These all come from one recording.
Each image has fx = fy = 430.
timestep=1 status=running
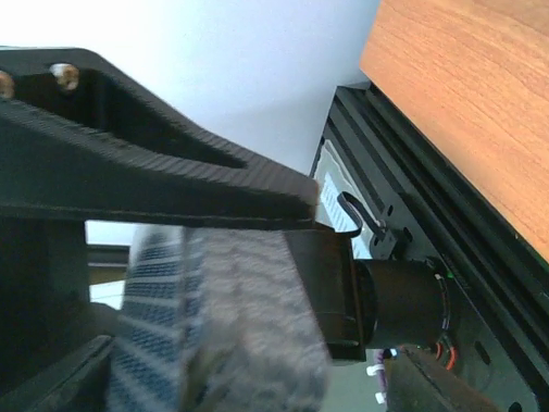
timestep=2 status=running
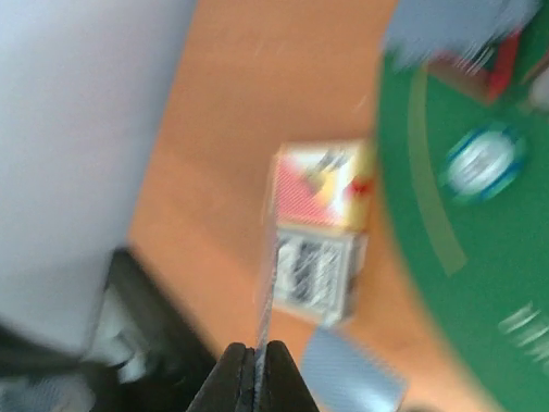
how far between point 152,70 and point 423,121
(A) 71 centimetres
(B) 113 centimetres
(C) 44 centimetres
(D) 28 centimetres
(C)
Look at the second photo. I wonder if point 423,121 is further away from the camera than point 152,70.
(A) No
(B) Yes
(A)
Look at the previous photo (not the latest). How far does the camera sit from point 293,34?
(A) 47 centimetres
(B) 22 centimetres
(A)
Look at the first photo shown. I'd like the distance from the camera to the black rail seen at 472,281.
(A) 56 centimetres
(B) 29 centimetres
(B)
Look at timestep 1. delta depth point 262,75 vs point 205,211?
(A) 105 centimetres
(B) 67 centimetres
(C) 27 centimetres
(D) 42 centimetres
(D)
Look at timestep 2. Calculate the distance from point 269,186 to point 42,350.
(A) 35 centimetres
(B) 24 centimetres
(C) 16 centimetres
(B)
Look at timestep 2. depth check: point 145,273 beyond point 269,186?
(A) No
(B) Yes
(B)
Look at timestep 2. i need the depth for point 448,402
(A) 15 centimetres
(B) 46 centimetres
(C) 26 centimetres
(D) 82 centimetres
(C)
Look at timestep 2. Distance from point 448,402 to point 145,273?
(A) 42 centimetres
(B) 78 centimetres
(A)
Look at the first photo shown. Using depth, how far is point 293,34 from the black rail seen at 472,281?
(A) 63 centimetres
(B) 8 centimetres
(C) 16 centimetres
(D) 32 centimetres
(D)
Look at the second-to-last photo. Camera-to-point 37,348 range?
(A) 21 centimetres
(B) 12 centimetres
(B)
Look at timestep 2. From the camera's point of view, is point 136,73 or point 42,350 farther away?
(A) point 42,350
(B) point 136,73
(B)
